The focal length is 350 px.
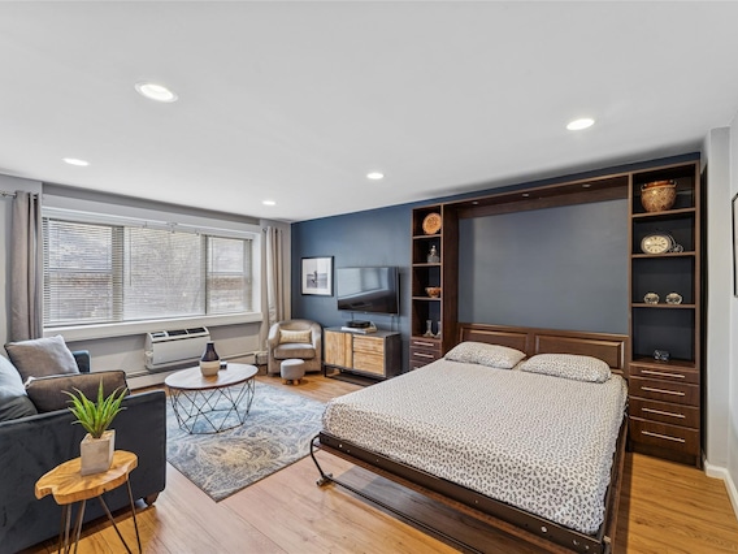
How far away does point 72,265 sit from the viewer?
4.30 metres

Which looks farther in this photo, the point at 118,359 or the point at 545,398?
the point at 118,359

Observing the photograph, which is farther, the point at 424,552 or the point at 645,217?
the point at 645,217

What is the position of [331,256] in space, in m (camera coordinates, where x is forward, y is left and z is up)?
(5.89, 0.62, 0.34)

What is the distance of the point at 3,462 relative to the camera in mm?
1777

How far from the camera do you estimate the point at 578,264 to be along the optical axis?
3.55 metres

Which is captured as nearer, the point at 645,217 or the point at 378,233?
the point at 645,217

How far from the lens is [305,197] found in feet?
14.8

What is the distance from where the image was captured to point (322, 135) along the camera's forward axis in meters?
2.62

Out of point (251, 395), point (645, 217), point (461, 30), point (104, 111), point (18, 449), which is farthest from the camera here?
point (251, 395)

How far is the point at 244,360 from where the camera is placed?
5852 mm

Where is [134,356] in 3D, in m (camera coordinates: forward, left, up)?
(4.63, 3.07, -1.05)

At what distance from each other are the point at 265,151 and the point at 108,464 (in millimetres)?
2337

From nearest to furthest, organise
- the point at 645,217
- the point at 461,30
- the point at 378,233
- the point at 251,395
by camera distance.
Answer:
1. the point at 461,30
2. the point at 645,217
3. the point at 251,395
4. the point at 378,233

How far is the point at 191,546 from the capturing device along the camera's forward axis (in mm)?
1956

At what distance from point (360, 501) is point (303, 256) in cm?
459

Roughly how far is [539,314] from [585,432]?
198 centimetres

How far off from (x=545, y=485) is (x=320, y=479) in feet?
5.29

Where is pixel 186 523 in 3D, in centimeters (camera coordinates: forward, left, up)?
(215, 111, -150)

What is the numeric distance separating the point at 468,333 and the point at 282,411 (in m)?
2.34

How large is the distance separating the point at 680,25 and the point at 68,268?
18.9 feet

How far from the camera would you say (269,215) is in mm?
5742

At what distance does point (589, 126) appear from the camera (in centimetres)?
245
